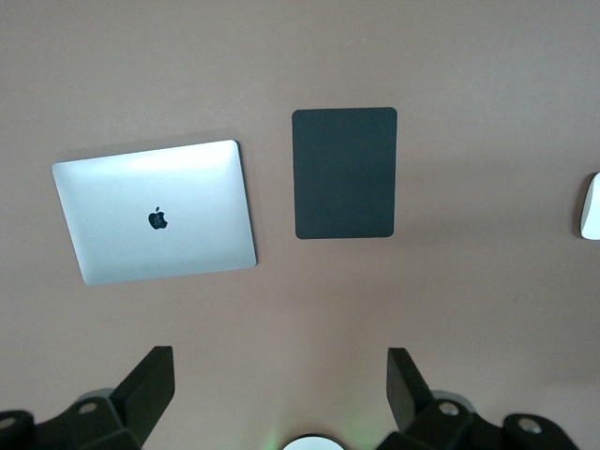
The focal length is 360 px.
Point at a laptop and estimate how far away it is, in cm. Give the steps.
Pixel: (155, 213)
Edge pixels: (68, 226), (247, 202)
Span in pixels = sqrt((247 - 68)**2 + (226 - 202)**2) = 181 px
True span ~ 30.7 cm
Distance = focal length * true span / span in pixels = 360 * 30.7 / 181 = 61.1 cm
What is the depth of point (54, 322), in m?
0.652
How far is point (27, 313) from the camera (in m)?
0.648
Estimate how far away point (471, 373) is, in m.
0.673
